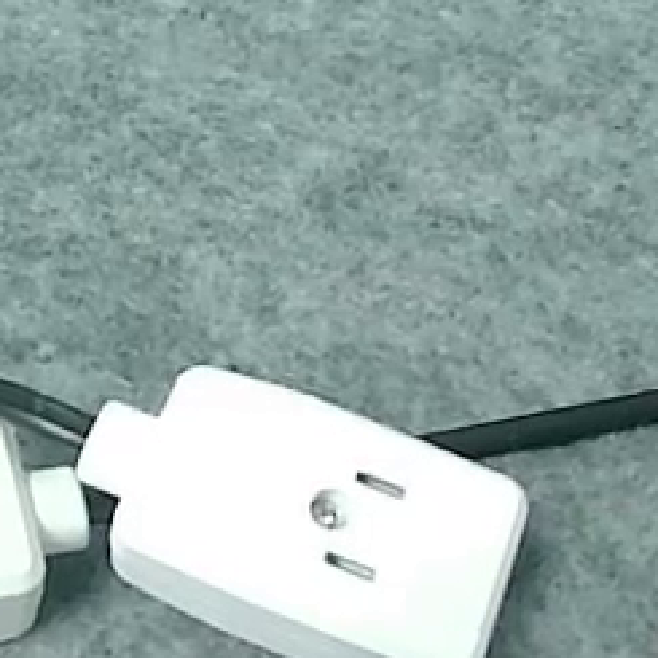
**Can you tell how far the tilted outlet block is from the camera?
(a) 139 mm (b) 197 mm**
a

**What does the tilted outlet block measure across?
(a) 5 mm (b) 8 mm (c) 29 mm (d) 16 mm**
c

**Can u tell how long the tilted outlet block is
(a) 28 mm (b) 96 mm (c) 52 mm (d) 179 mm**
c

